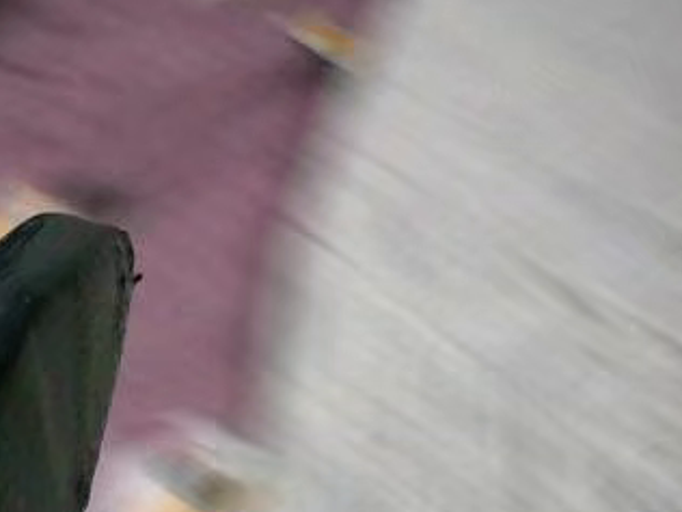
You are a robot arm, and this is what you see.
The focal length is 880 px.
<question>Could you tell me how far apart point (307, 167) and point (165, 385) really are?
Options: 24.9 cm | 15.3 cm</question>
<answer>24.9 cm</answer>
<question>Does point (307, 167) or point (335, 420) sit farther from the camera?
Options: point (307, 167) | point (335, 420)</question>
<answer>point (307, 167)</answer>
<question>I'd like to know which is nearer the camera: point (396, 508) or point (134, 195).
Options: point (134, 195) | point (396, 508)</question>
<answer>point (396, 508)</answer>
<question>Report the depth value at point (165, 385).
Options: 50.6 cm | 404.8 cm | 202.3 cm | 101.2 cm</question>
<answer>50.6 cm</answer>
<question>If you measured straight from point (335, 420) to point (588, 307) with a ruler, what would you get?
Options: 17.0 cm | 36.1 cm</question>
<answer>17.0 cm</answer>
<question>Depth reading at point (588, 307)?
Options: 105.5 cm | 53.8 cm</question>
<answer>53.8 cm</answer>
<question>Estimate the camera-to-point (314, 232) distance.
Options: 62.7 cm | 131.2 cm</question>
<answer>62.7 cm</answer>
